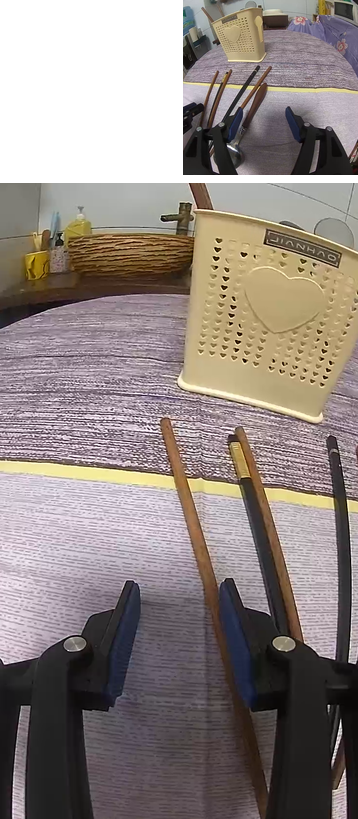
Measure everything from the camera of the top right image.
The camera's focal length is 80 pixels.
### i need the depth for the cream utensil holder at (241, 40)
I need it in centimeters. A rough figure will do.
18 cm

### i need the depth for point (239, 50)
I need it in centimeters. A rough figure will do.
21 cm

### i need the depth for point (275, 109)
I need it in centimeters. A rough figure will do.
14 cm

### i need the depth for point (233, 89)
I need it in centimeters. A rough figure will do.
17 cm

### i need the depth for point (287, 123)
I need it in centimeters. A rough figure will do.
12 cm

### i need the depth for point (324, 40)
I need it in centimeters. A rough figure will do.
64 cm

